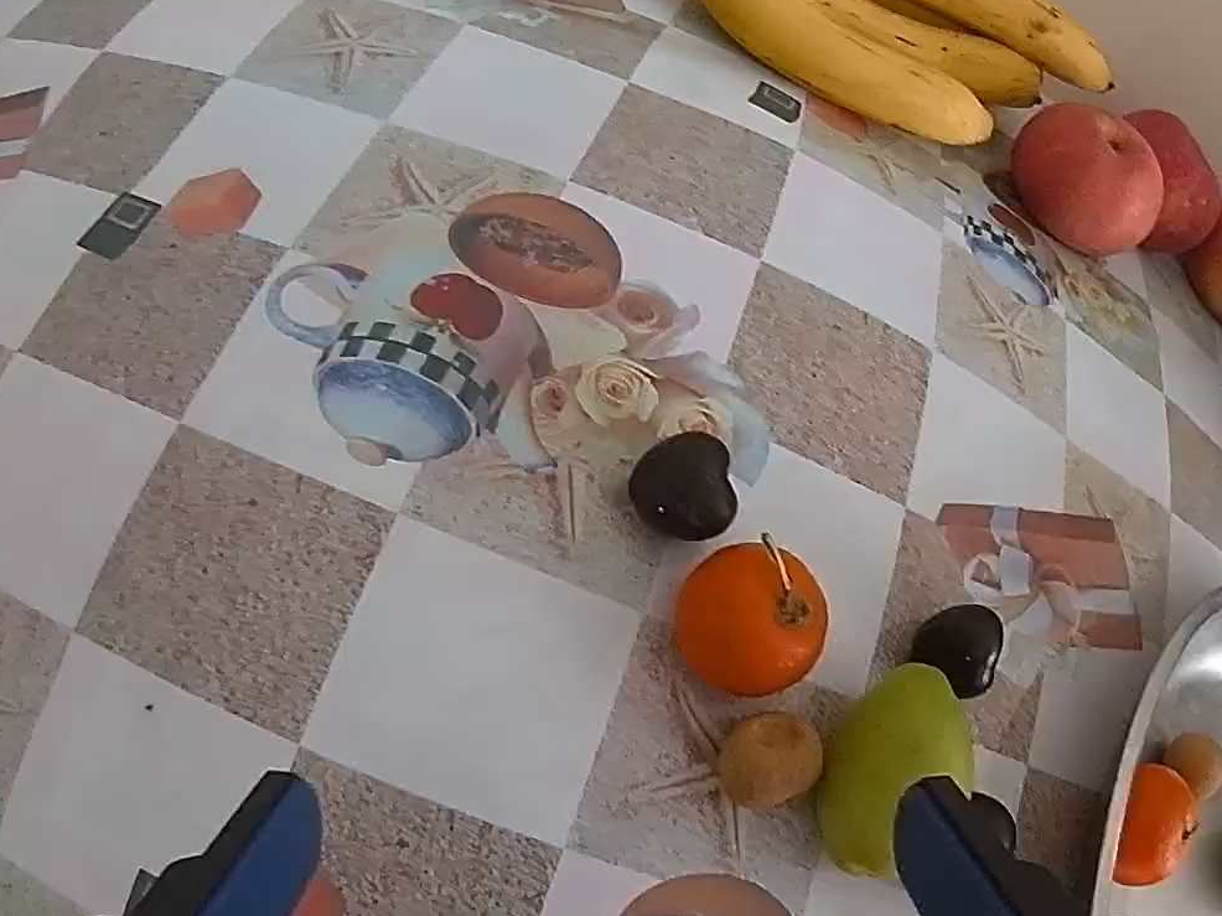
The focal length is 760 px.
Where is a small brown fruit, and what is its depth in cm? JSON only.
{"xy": [771, 757], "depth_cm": 16.6}
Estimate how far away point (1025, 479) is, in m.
0.232
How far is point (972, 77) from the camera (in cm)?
26.2
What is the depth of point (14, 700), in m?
0.148
